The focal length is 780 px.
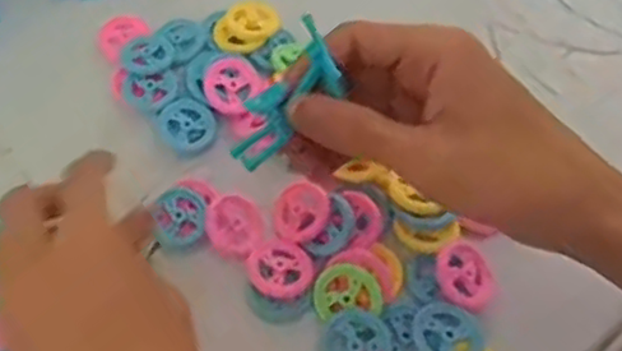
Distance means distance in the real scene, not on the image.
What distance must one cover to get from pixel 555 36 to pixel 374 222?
0.167 m

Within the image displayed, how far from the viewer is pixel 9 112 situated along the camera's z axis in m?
0.397

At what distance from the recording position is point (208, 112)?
399 millimetres

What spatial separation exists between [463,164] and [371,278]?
0.291ft

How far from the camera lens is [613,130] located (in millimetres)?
443

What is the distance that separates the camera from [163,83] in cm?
40.5

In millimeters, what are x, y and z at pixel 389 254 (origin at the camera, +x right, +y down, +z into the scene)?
(34, 36, 383)

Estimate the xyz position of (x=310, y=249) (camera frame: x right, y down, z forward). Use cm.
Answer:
(-0.2, 3.4, 37.7)

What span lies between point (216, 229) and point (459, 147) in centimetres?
12.7

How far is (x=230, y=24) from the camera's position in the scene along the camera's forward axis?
420 mm

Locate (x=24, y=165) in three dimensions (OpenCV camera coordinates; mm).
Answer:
(-146, -4, 381)

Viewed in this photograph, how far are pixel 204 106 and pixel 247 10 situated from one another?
6.4 centimetres

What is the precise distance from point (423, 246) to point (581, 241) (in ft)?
0.236

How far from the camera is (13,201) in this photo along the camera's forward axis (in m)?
0.300

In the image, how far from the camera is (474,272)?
0.380m

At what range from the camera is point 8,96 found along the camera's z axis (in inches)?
15.77

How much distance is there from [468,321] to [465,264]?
0.081 ft

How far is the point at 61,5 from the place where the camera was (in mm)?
426
